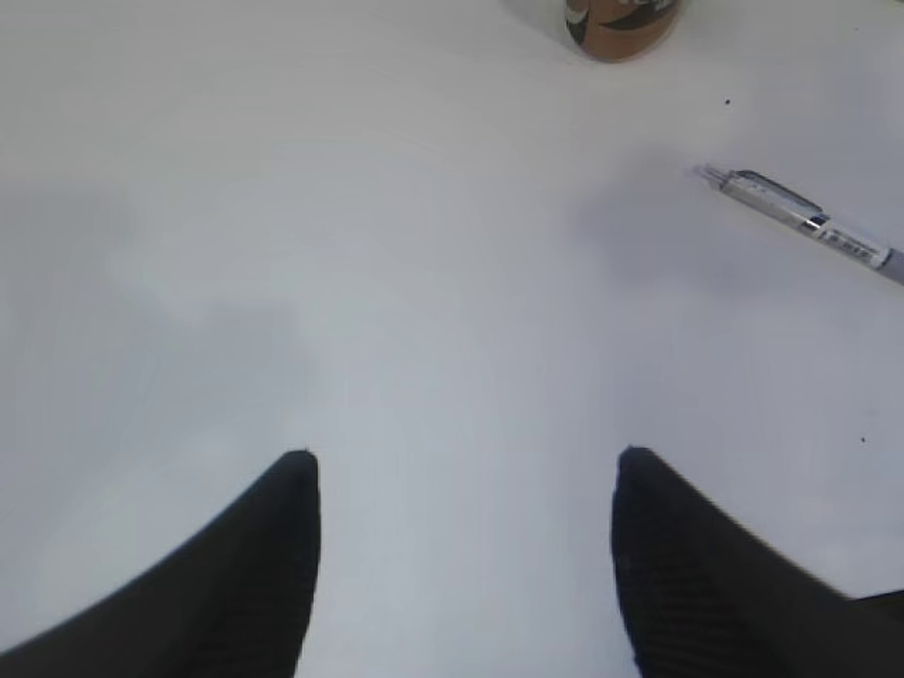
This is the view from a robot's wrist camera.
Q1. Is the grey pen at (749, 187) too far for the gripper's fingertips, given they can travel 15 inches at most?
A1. No.

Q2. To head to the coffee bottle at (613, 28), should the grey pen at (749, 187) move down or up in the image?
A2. Up.

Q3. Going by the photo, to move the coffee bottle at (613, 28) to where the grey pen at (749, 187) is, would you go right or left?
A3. Right.

